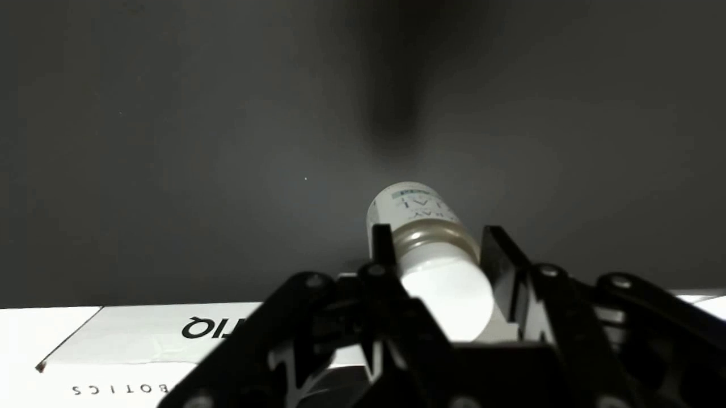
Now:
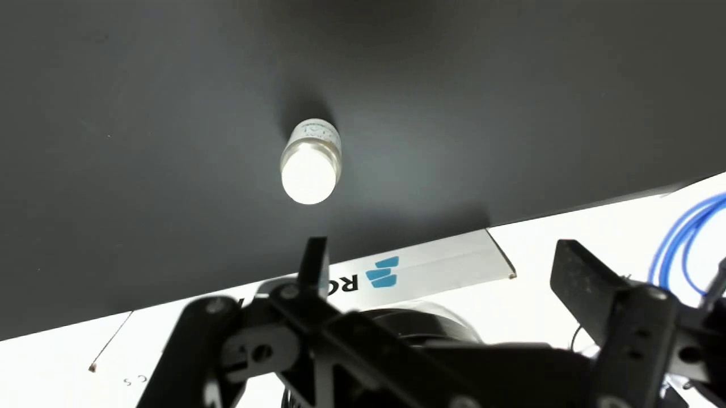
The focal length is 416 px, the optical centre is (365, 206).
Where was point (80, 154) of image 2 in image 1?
[85, 127]
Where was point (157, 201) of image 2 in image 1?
[157, 194]
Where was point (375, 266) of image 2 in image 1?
hidden
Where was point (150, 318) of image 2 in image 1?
[118, 319]
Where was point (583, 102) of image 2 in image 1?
[642, 180]
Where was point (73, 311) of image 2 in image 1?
[38, 294]
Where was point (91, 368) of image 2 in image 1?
[38, 367]
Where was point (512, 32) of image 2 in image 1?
[581, 90]
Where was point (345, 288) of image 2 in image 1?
hidden
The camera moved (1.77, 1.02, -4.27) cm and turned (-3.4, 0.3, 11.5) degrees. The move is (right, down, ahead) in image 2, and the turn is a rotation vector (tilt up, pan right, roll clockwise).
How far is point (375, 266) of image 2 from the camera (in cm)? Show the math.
Match in image 1: hidden, so can't triangulate
Depth by eye ≈ 44.6 cm
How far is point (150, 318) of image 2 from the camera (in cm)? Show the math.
Match in image 1: (118, 319)
Lens distortion: small
With the camera's turn undone = (118, 319) rotated by (3.4, -0.3, -11.5) degrees = (144, 340)
Disparity in y = 340 - 318 = 22 px
Pixels from centre = 340 - 206 = 134 px
Depth = (focal length · move down - pixels from centre · move ahead) / disparity = (416 · 1.02 - 134 · (-4.27)) / 22 = (424.32 - (-572.18)) / 22 = 996.5 / 22 = 45.3 cm
